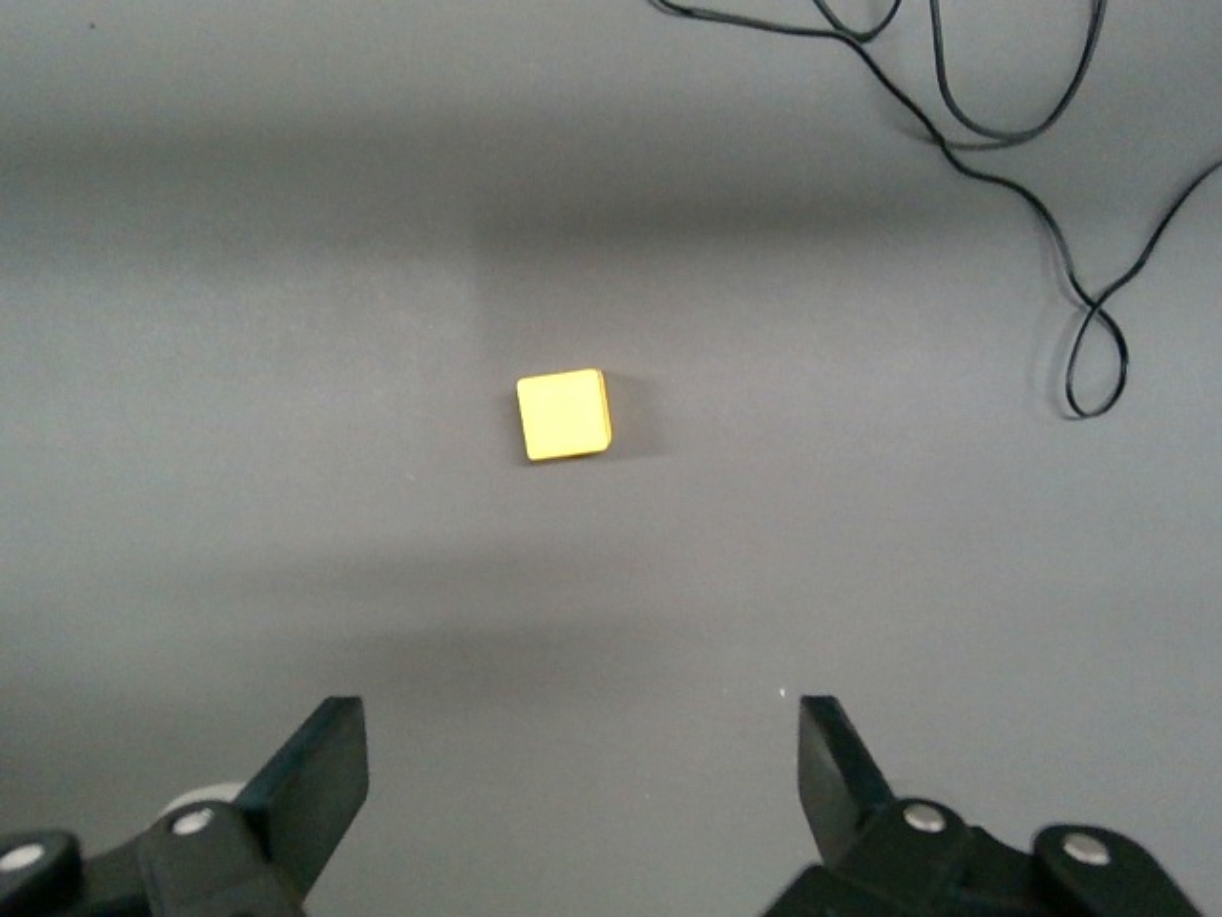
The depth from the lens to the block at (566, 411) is 18in.
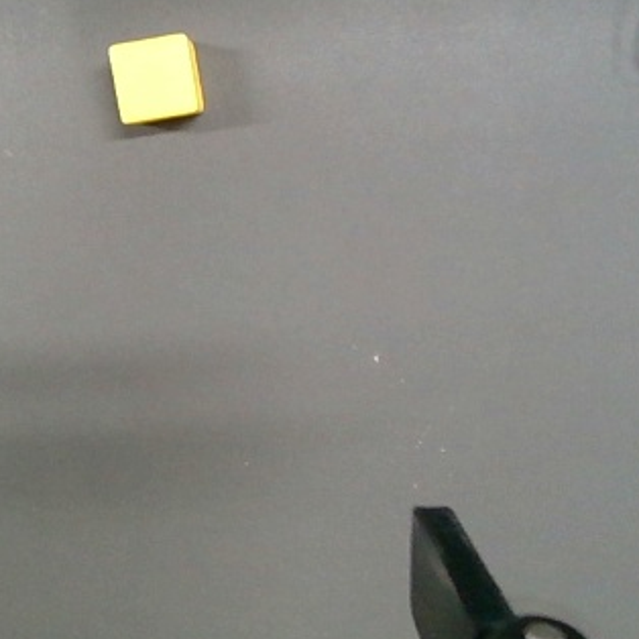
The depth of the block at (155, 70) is 19in.
